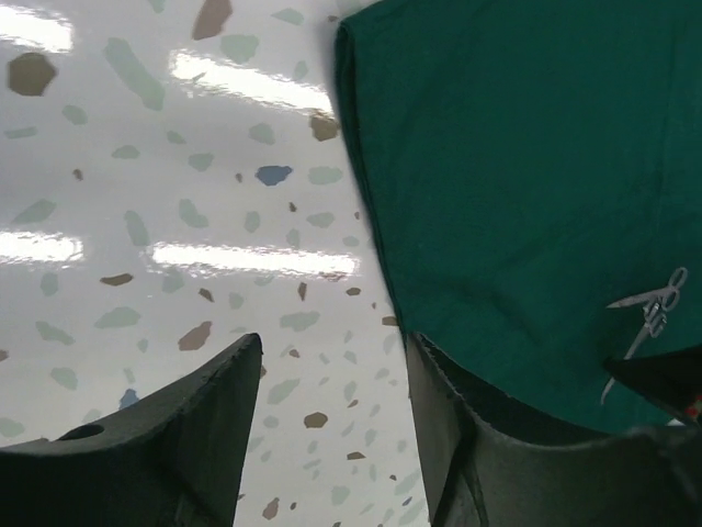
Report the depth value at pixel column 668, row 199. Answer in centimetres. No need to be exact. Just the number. 40
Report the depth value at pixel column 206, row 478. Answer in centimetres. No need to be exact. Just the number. 9
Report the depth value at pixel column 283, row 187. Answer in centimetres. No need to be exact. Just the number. 24
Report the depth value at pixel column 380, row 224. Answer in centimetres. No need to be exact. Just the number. 26
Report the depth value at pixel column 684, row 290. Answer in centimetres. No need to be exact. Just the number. 48
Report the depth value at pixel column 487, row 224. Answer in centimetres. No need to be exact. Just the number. 31
